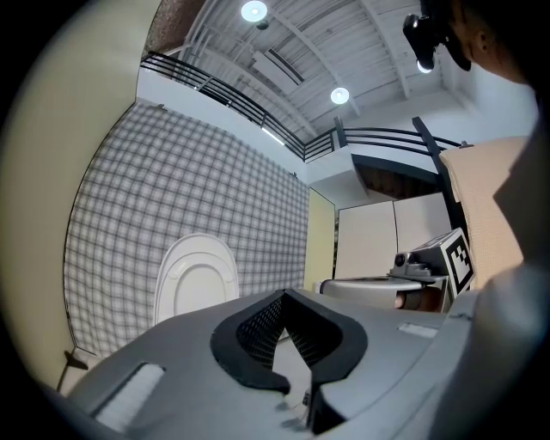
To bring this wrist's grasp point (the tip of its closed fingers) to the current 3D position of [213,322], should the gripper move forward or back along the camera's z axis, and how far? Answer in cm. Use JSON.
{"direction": "back", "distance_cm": 5.4}

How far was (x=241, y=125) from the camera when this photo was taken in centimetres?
185.2

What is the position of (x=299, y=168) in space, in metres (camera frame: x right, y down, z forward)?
(0.478, -1.134, 2.721)

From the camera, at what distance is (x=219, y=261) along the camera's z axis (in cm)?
54.1

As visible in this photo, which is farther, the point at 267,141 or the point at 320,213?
the point at 267,141

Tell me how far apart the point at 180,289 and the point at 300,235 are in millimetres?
1108

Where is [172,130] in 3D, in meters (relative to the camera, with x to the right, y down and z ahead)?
(-0.739, -0.633, 0.649)

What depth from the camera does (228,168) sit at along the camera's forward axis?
2.867 ft

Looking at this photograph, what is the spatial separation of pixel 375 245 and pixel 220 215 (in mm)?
1815

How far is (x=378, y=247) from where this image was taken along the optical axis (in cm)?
141.4

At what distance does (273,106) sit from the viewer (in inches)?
131.23

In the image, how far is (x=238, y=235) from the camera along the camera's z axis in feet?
2.838

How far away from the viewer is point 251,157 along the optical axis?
3.366 feet

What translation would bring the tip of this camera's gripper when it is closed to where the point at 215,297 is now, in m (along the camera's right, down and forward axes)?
(-0.293, 0.301, 0.398)

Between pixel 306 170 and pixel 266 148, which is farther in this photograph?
pixel 306 170

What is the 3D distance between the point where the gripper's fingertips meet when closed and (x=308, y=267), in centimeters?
138.6

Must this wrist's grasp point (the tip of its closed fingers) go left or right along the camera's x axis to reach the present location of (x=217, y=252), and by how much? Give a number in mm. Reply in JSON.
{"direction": "left", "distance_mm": 282}

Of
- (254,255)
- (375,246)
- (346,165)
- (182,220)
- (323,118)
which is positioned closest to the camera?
(182,220)

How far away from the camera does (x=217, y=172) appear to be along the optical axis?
0.819 meters

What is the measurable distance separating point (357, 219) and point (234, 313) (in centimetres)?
208.1

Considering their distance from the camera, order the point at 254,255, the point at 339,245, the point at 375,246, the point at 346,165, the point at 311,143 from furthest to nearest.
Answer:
the point at 311,143 > the point at 346,165 > the point at 339,245 > the point at 375,246 > the point at 254,255

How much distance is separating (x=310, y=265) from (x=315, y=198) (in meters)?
0.850

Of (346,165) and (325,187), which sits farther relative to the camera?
(325,187)

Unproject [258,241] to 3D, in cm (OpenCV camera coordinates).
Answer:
(-14.8, 16.5, 97.1)

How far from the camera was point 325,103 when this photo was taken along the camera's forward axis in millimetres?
3237

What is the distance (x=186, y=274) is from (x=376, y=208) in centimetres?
215.9

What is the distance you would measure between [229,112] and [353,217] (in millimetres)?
2638
